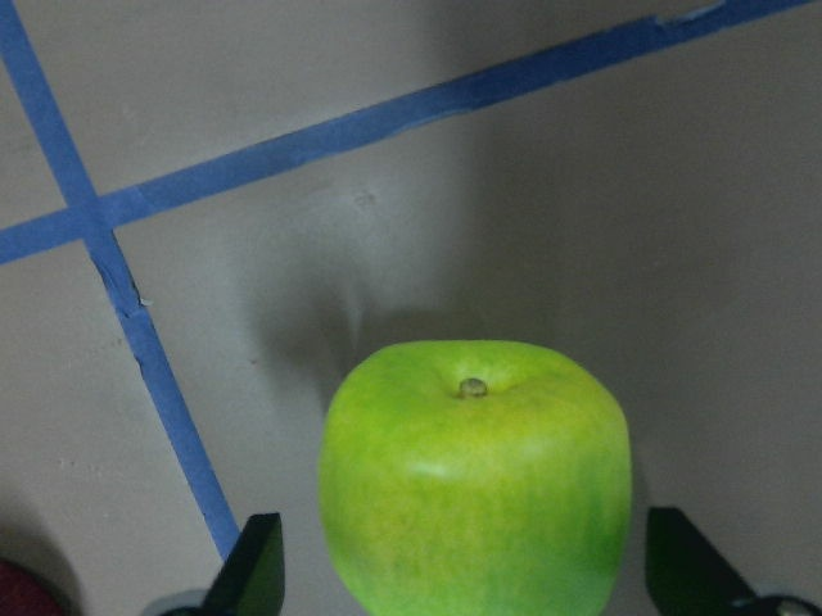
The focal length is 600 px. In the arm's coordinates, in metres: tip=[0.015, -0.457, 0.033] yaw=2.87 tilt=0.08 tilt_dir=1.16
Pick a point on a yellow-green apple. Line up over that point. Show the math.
Yellow-green apple: pixel (475, 475)
Spot straight below the gripper: (460, 523)
Error right in the picture ≈ 0.001 m
Error up in the picture ≈ 0.029 m
Picture right, in the arm's axes = (cos(yaw), sin(yaw)) = (cos(2.87), sin(2.87)) = (-0.963, 0.268)
Picture up, in the arm's axes = (-sin(yaw), cos(yaw)) = (-0.268, -0.963)
Move = error right × picture right + error up × picture up = 0.001 × (-0.963, 0.268) + 0.029 × (-0.268, -0.963) = (-0.009, -0.028) m
Target = tip + move = (0.015, -0.457) + (-0.009, -0.028) = (0.006, -0.485) m
Length of the move = √((-0.009)² + (-0.028)²) = 0.029 m
Lined up already (within 0.02 m)? 0.029 ≥ 0.02, so no
